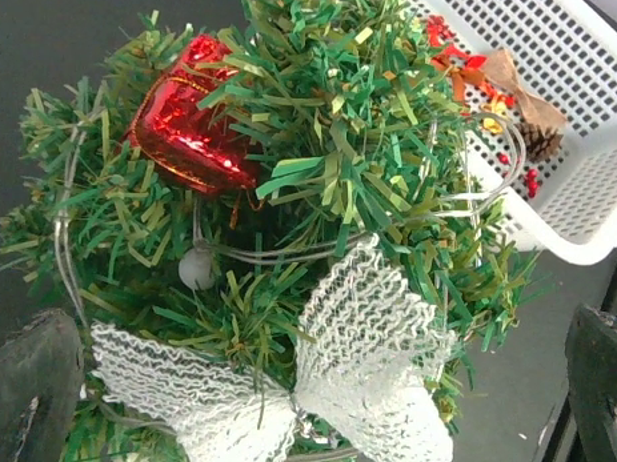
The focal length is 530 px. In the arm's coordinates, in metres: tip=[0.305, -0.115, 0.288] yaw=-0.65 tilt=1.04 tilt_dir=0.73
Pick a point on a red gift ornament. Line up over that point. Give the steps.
Red gift ornament: pixel (204, 155)
Going straight down, the gripper lands at: (258, 389)
Offset right in the picture ≈ -0.025 m
Offset up in the picture ≈ 0.053 m
Picture right, in the arm's axes = (cos(yaw), sin(yaw)) = (cos(-0.65), sin(-0.65)) = (0.796, -0.605)
Picture up, in the arm's axes = (-sin(yaw), cos(yaw)) = (0.605, 0.796)
Move = offset right × picture right + offset up × picture up = -0.025 × (0.796, -0.605) + 0.053 × (0.605, 0.796) = (0.012, 0.057) m
Goal = tip + move = (0.305, -0.115) + (0.012, 0.057) = (0.317, -0.058) m
Distance to move = √(0.012² + 0.057²) = 0.058 m
Already lined up (within 0.02 m)? 0.058 ≥ 0.02, so no
